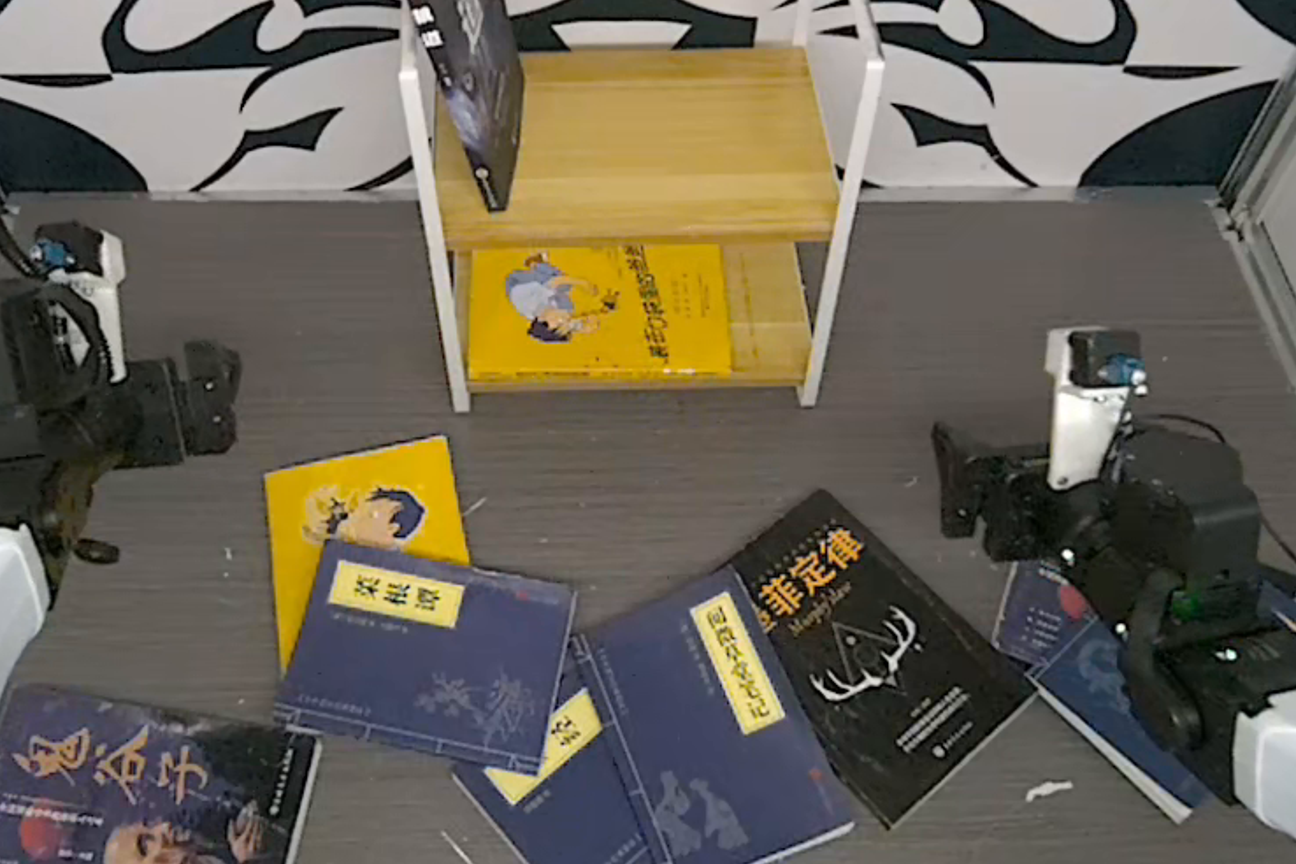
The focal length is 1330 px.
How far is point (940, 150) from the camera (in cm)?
125.3
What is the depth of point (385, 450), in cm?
101.3
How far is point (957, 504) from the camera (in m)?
0.792
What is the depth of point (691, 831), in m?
0.860
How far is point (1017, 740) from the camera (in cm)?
90.7
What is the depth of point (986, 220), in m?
1.265
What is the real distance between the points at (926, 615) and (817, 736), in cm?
13.1
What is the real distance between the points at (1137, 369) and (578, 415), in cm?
46.9
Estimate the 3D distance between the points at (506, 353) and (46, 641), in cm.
51.7
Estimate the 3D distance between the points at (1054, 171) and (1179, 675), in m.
0.752
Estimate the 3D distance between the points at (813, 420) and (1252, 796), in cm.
51.6
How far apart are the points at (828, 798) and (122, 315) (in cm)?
53.9
